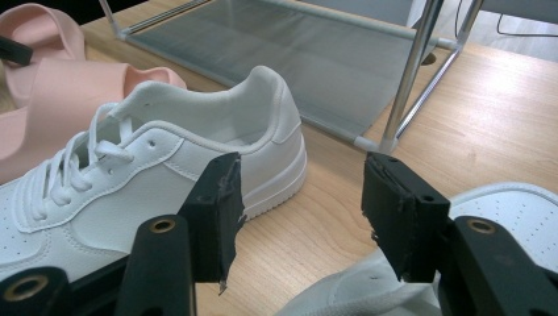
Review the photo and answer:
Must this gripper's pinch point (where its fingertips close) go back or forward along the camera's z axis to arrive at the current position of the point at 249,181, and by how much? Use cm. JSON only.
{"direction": "forward", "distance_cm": 9.3}

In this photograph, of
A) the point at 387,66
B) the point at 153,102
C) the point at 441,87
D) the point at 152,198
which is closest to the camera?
the point at 152,198

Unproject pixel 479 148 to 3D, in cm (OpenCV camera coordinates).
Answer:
(20.1, -0.9, 28.4)

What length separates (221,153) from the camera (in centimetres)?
18.5

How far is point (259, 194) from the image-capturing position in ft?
0.727

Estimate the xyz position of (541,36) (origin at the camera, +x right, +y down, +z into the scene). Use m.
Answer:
(1.489, -0.687, 1.614)

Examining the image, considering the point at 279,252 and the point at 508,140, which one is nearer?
the point at 279,252

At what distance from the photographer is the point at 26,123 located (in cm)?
25.4

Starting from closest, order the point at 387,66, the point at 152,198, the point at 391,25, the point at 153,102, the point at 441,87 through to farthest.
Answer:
1. the point at 152,198
2. the point at 153,102
3. the point at 441,87
4. the point at 387,66
5. the point at 391,25

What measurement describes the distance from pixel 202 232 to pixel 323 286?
0.066 meters

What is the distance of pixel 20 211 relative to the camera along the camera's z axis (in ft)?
0.581

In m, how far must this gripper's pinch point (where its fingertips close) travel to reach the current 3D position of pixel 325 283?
0.046

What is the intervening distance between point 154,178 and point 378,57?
0.347 meters

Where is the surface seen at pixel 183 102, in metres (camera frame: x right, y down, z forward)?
(-0.072, -0.042, 0.217)

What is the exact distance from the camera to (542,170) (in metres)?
0.262

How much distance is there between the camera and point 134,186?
0.572 ft

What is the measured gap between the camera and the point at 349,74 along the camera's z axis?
376 mm

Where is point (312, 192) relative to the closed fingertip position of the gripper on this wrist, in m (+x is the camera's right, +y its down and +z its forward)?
(0.022, 0.025, 0.145)

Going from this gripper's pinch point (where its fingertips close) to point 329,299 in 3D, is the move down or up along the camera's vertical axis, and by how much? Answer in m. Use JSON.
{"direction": "down", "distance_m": 0.045}

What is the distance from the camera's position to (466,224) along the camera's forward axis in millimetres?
69

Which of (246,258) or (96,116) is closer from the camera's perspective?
(96,116)

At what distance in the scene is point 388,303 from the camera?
0.091 m

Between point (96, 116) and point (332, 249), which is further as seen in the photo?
point (332, 249)

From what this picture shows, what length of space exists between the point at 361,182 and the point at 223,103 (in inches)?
5.57

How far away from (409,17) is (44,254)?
6.155 feet

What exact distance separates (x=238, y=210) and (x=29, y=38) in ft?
1.619

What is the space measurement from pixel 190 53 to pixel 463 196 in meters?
0.402
